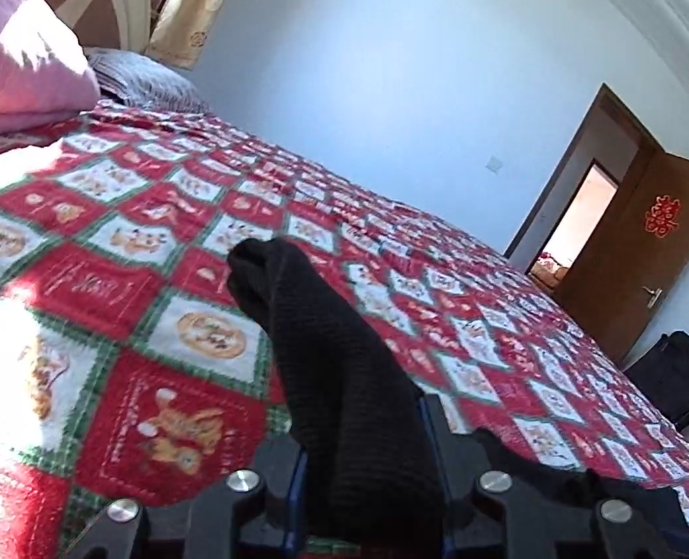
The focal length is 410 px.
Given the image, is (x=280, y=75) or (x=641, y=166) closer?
(x=280, y=75)

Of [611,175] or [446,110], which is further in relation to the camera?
[611,175]

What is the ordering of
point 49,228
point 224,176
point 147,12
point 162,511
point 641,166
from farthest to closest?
point 641,166 → point 147,12 → point 224,176 → point 49,228 → point 162,511

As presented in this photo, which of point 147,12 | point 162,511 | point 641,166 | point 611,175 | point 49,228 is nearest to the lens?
point 162,511

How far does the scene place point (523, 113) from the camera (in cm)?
235.5

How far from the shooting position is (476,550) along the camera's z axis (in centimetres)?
6.0

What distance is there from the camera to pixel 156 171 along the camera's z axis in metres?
0.54

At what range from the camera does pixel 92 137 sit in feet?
1.72

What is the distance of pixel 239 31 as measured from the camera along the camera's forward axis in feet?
6.54

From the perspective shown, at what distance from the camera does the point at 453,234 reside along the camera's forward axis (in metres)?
1.61

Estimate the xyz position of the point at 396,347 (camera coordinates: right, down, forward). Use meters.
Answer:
(0.054, 0.070, 0.413)

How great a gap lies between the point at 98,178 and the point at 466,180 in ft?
7.98

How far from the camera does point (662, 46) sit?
2.06m

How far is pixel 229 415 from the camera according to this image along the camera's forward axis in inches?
8.73

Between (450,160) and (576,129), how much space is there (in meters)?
1.01

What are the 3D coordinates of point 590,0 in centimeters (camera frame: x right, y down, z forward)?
(169.5, -203.8, 197.1)

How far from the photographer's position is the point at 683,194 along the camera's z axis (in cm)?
214.1

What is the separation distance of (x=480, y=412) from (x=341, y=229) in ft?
1.42

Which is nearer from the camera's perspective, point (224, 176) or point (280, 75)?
point (224, 176)

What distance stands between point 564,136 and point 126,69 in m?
2.67

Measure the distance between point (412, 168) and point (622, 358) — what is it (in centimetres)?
195.2

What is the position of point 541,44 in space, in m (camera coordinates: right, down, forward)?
(1.274, -1.596, 2.143)

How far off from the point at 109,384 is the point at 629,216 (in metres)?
3.45
